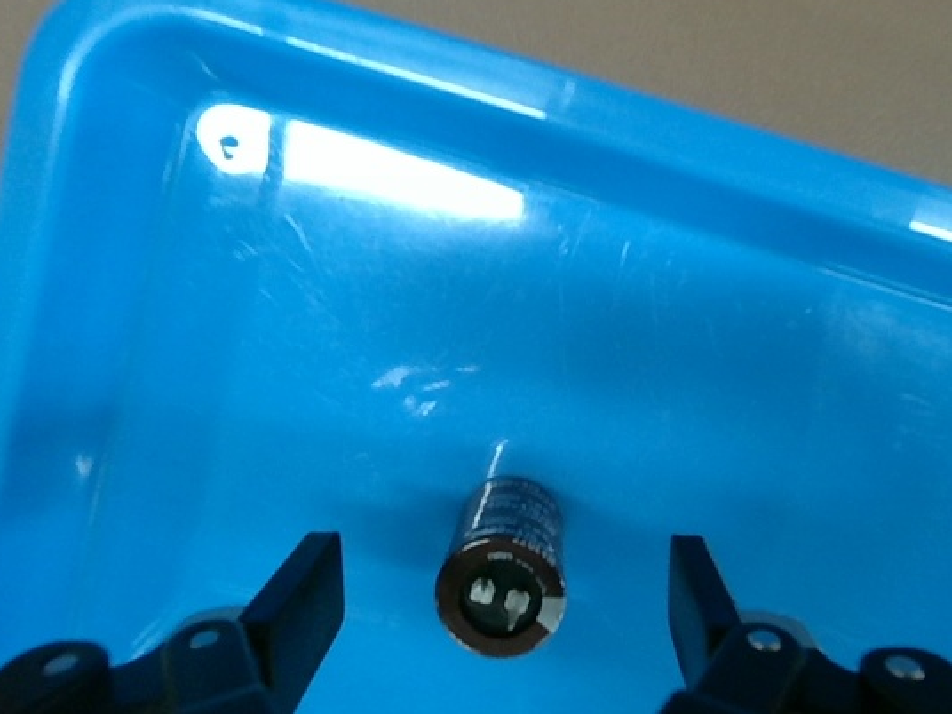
Q: Could a parallel gripper set to 11 mm close around the capacitor at [499, 585]? Return JSON.
A: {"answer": false}
